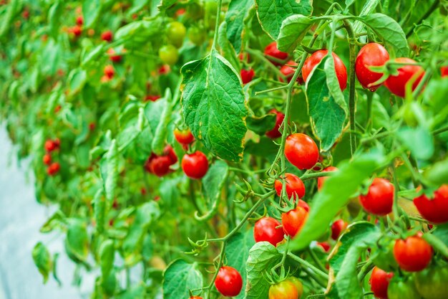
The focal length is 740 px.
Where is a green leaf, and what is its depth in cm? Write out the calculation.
Position in the image: (215, 105)
Opposite edges: (204, 58), (231, 160)
Apparent size = √((231 - 204)² + (160 - 58)²) = 106 px
Actual size ≈ 8.0 cm
Distance from the camera = focal length × actual size / apparent size = 740 × 8.0 / 106 = 55.8 cm
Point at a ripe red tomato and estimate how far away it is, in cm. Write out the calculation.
Position in the image: (370, 60)
Opposite edges: (364, 87), (375, 42)
Apparent size = √((375 - 364)² + (87 - 42)²) = 46 px
Actual size ≈ 3.0 cm
Distance from the camera = focal length × actual size / apparent size = 740 × 3.0 / 46 = 48.3 cm
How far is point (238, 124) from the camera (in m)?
0.550
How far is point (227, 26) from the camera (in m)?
0.620
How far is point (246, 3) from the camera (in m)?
0.616
